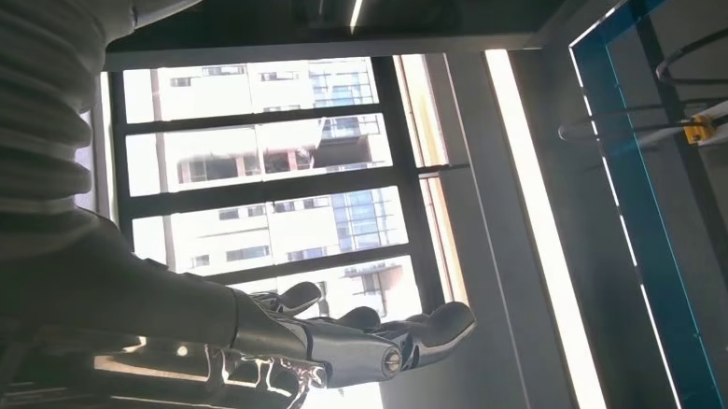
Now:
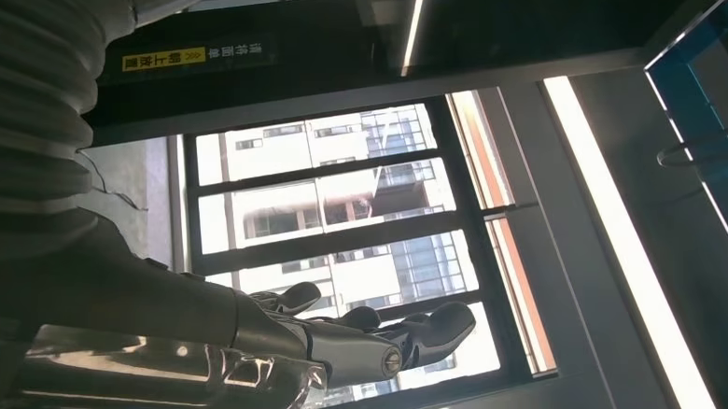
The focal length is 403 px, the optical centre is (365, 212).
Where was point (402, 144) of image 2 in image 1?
[349, 96]
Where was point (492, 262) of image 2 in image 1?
[422, 219]
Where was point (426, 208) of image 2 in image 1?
[368, 162]
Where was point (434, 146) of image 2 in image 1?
[377, 101]
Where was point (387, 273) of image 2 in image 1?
[327, 224]
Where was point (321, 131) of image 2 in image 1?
[266, 74]
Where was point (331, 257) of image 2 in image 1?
[270, 206]
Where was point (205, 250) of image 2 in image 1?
[134, 192]
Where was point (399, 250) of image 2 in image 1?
[340, 203]
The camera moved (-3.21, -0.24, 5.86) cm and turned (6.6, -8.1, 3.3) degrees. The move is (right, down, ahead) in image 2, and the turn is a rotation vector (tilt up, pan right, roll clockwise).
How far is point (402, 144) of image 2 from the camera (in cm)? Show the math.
Match in image 1: (349, 96)
Lens distortion: small
With the camera's turn undone = (349, 96) rotated by (-6.6, 8.1, -3.3) degrees = (401, 144)
Shift in x = 401 - 402 = -1 px, too small to triangulate
Depth ≈ 307.9 cm
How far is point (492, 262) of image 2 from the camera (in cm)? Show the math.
Match in image 1: (422, 219)
Lens distortion: small
With the camera's turn undone = (422, 219) rotated by (-6.6, 8.1, -3.3) degrees = (484, 262)
Shift in x = 484 - 492 = -8 px, too small to triangulate
Depth ≈ 281.3 cm
